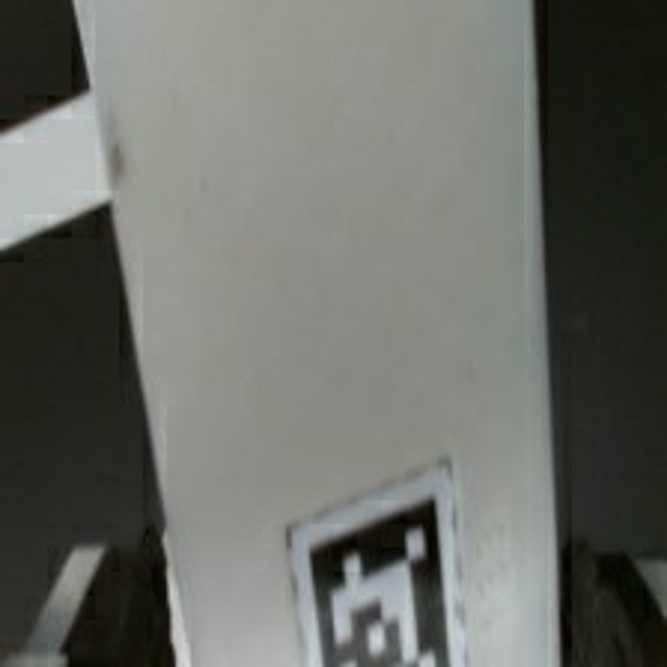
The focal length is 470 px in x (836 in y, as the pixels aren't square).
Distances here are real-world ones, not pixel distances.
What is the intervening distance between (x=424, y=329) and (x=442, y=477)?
0.045ft

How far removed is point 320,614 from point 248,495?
0.052 ft

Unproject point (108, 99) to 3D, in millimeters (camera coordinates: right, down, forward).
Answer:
(-29, -16, 60)

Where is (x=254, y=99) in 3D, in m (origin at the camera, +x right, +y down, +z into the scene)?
(-0.011, -0.017, 0.062)

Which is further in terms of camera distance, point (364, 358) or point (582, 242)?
point (582, 242)

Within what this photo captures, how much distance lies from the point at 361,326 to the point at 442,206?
1.5cm

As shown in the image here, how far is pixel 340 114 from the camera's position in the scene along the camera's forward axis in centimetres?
6.3

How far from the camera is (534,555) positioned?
75 millimetres

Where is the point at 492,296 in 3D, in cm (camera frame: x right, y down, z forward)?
(2.2, -0.3, 6.9)

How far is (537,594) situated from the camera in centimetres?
7.6

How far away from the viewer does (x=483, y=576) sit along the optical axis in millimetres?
75

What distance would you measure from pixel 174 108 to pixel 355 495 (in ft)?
0.131

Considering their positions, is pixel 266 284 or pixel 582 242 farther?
pixel 582 242

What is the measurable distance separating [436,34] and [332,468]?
1.47 inches

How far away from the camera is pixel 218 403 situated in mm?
68

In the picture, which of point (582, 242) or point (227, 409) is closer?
point (227, 409)

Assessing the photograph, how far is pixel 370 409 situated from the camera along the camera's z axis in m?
0.069

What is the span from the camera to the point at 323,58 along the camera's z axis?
0.062 meters

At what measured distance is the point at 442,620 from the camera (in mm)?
75

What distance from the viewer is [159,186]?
62 mm
